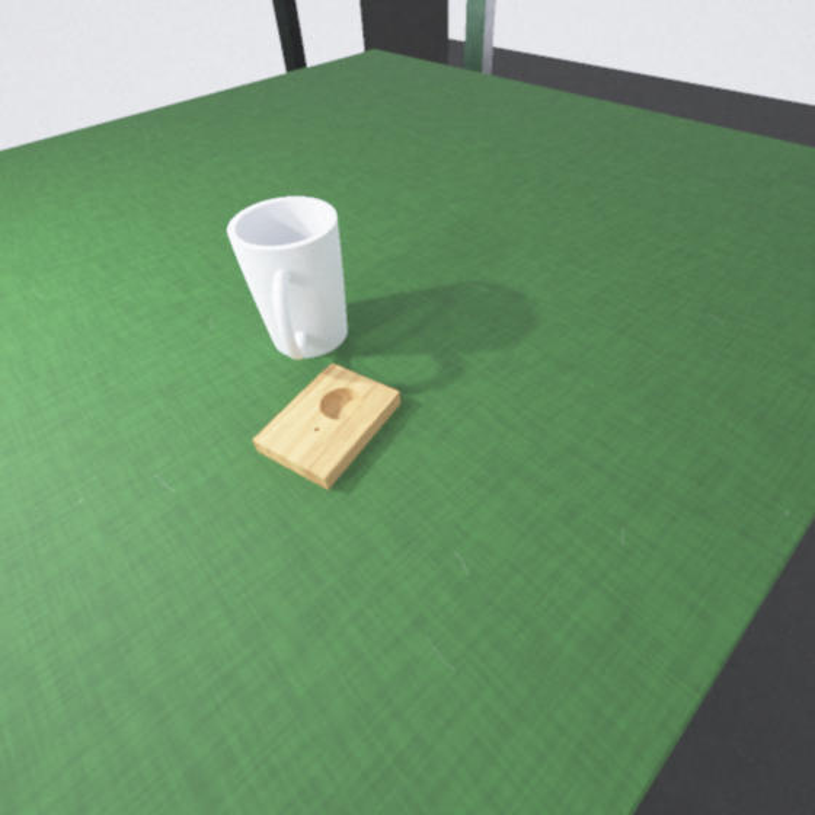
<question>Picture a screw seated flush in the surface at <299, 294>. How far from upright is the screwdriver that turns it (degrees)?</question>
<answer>86</answer>
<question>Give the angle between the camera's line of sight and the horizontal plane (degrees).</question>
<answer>48</answer>
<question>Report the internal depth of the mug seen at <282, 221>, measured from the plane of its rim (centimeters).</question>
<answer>10.3</answer>
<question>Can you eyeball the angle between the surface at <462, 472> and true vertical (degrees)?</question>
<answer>90</answer>
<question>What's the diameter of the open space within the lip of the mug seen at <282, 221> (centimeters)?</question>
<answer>7.3</answer>
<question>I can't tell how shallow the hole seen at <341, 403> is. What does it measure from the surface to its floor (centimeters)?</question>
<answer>1.2</answer>
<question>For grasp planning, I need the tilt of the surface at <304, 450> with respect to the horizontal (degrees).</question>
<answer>0</answer>
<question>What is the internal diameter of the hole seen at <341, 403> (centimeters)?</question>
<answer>3.3</answer>
